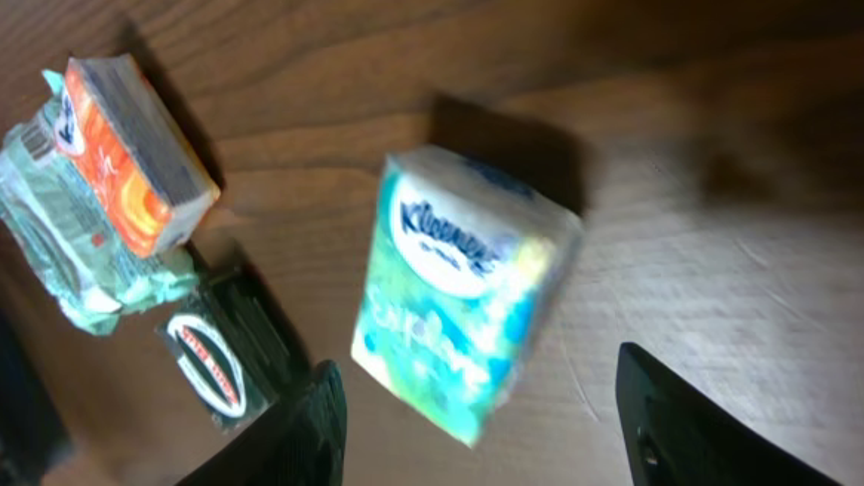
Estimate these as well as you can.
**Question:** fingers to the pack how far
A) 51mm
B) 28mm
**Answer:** B) 28mm

